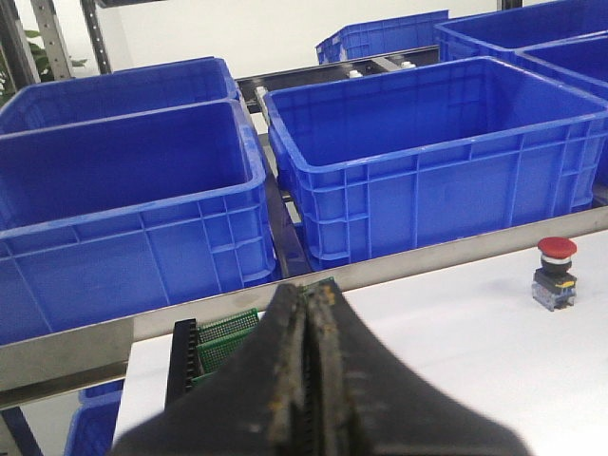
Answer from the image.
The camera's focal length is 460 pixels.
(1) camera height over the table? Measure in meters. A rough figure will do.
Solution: 0.35 m
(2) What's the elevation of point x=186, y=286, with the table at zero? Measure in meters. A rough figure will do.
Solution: 0.05 m
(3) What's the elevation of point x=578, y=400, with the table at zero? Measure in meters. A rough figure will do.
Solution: 0.00 m
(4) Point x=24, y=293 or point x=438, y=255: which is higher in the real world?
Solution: point x=24, y=293
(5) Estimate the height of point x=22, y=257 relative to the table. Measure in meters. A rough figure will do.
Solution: 0.14 m
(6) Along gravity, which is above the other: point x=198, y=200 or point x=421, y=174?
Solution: point x=198, y=200
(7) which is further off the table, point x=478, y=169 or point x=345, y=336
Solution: point x=345, y=336
